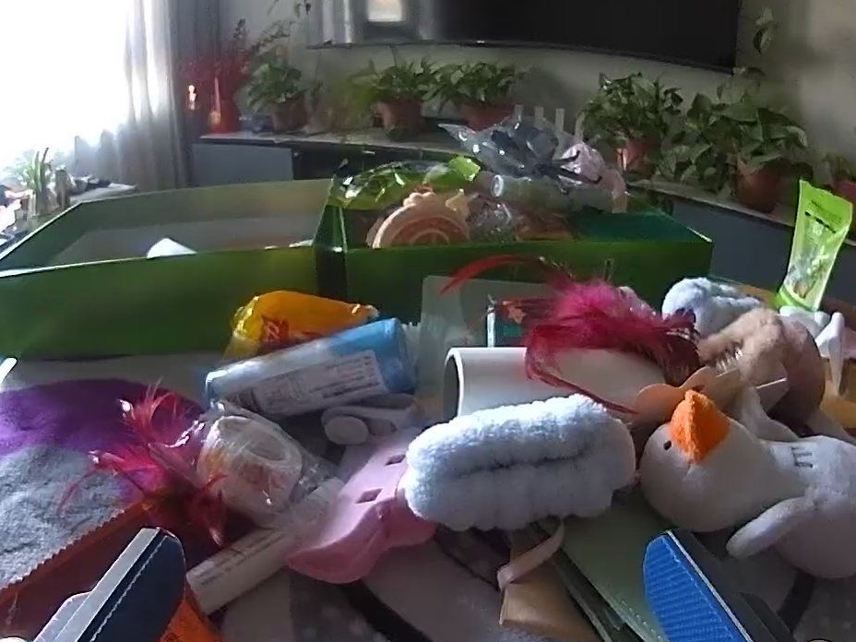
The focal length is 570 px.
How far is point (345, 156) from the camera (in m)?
1.93
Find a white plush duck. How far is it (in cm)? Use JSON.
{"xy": [808, 499], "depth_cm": 17.9}
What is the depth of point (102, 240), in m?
0.50
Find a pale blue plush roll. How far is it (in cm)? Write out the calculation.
Position in the image: (505, 466)
Opposite edges: (399, 485), (633, 446)
Size in pixels = √((633 - 399)² + (485 - 446)²) = 237 px
Actual size ≈ 8.6 cm
Depth = focal length · actual size / size in pixels = 570 · 8.6 / 237 = 20.7 cm
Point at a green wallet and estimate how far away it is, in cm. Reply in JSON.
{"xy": [598, 566], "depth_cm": 18.7}
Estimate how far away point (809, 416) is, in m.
0.30
